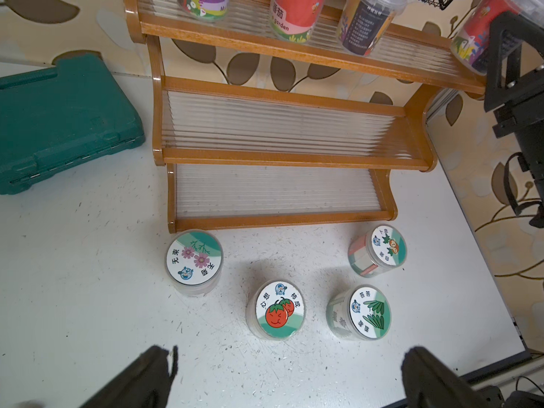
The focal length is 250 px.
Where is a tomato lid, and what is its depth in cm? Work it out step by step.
Location: (279, 309)
Opposite edges: (255, 309), (304, 309)
Apparent span = 304 - 255 = 49 px
Physical span ~ 7.5 cm
Distance = focal length * physical span / apparent span = 250 * 7.5 / 49 = 38.3 cm
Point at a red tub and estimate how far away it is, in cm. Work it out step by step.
Location: (293, 21)
Opposite edges: (271, 21), (316, 21)
Apparent span = 316 - 271 = 45 px
Physical span ~ 5.1 cm
Distance = focal length * physical span / apparent span = 250 * 5.1 / 45 = 28.3 cm
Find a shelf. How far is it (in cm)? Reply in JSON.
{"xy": [280, 157], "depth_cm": 37.7}
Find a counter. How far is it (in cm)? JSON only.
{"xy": [70, 267], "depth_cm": 38.4}
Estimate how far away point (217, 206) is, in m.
0.491
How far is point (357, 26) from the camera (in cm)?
29.1
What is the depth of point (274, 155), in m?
0.376
